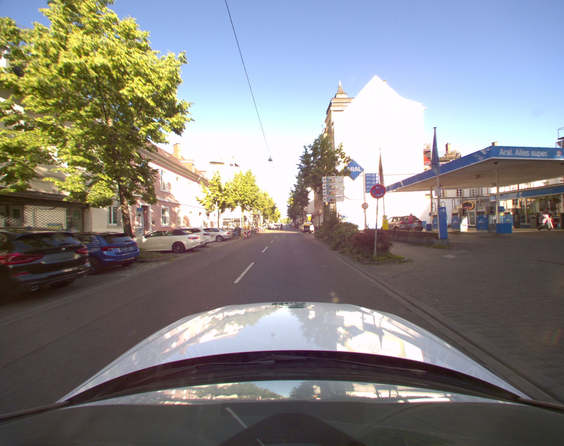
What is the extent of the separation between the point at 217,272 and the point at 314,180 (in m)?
13.8

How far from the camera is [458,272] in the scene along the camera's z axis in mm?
5718

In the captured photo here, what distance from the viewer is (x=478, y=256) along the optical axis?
7.51m

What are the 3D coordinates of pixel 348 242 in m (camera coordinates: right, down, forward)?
(3.29, 1.05, 11.12)

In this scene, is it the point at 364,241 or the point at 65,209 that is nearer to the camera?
the point at 364,241

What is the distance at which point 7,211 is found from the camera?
32.6 feet

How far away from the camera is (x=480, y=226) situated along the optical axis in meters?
13.9

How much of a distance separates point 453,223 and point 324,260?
13.5 meters

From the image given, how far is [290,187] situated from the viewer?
151ft

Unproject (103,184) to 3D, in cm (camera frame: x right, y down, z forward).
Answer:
(-708, -142, 817)

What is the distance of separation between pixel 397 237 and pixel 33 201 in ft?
65.5

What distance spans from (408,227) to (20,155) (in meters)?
20.3

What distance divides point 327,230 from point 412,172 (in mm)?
22629

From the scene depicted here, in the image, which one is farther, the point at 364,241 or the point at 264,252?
the point at 264,252

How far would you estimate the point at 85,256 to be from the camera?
18.1ft

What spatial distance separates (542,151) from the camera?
1077cm

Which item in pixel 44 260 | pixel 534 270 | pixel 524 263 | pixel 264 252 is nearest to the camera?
pixel 44 260

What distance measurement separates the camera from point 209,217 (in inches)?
1341

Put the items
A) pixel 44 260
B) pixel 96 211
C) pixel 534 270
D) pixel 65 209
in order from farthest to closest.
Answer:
1. pixel 96 211
2. pixel 65 209
3. pixel 534 270
4. pixel 44 260

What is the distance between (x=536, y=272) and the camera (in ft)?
17.3

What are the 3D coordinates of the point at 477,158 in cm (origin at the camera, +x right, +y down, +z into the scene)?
(1008, -328, 1111)

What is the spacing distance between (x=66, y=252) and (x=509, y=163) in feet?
61.5

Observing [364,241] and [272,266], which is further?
[364,241]
